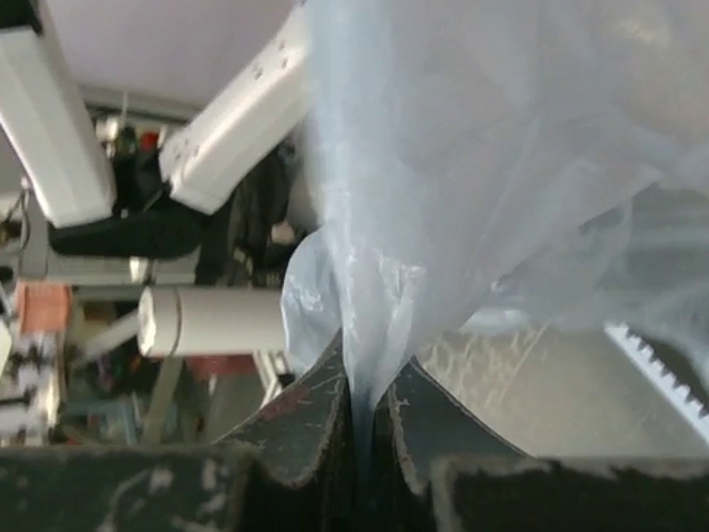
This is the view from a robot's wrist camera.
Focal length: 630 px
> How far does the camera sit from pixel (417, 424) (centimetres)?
8.3 centimetres
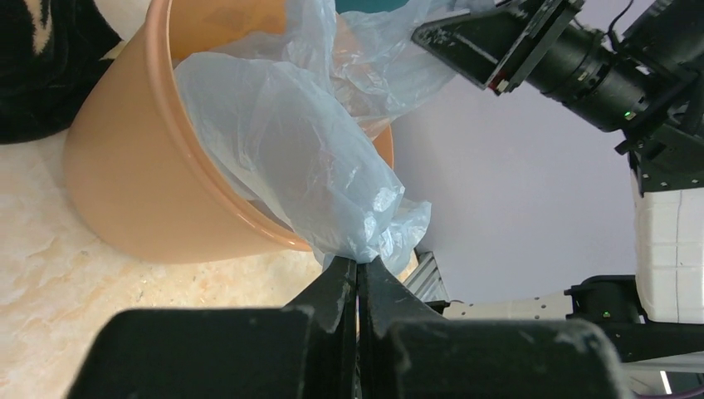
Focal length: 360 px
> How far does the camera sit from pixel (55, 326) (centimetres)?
31.7 centimetres
